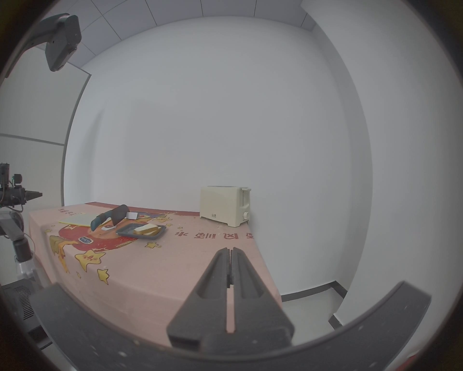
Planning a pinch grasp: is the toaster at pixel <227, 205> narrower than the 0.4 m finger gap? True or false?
True

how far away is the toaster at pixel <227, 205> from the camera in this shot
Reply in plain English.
The distance from the camera to the toaster at pixel <227, 205> is 0.511 m.

